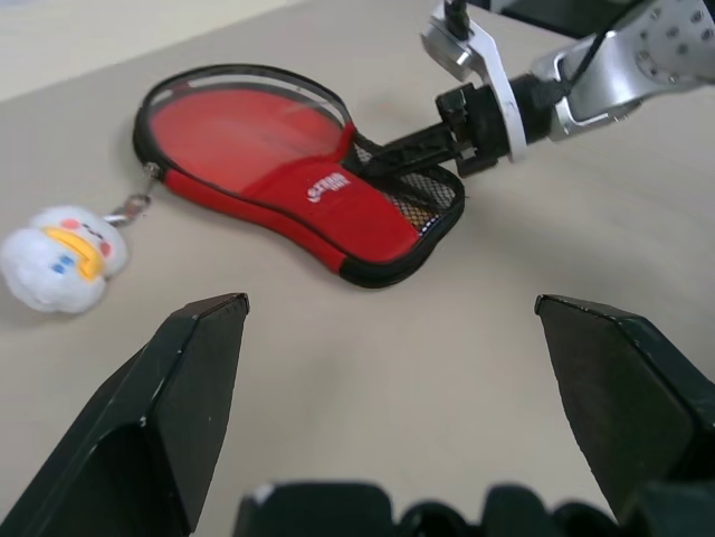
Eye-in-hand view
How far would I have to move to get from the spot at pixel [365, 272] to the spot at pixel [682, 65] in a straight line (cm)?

21.9 centimeters

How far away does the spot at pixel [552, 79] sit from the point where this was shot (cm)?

28.0 centimeters

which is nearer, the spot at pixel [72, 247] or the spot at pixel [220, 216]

the spot at pixel [72, 247]

